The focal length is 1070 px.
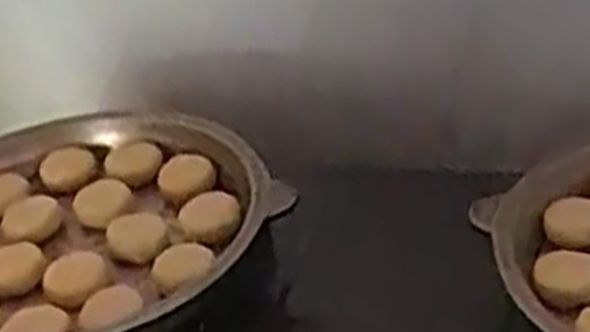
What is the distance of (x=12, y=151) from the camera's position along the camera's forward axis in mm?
802

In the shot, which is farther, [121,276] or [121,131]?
[121,131]

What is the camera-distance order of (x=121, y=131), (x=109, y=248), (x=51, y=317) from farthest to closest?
(x=121, y=131)
(x=109, y=248)
(x=51, y=317)

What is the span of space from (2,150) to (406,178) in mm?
295

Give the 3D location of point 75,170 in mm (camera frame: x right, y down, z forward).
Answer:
(-158, 4, 794)

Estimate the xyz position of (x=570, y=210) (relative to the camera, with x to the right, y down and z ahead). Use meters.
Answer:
(0.172, 0.027, 0.656)

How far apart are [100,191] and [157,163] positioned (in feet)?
0.171

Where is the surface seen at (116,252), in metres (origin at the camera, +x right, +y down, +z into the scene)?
(-0.116, 0.057, 0.714)

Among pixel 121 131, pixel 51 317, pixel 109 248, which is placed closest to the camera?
pixel 51 317

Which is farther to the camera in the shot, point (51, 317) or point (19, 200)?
point (19, 200)

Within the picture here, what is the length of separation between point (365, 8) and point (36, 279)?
0.403m

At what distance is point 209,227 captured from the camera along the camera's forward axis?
0.724 m

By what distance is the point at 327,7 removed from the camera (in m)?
1.008

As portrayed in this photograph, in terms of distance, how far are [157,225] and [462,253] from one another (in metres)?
0.203

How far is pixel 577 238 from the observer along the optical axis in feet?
2.168

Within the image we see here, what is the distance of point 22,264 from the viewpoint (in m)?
0.714

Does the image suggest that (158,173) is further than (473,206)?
Yes

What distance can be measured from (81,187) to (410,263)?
23.9 cm

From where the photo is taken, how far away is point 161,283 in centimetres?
68.9

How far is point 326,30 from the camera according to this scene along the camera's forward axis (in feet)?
3.338

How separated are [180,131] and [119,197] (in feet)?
0.265

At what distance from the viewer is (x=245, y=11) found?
109.4cm

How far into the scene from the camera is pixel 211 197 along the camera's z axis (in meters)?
0.734
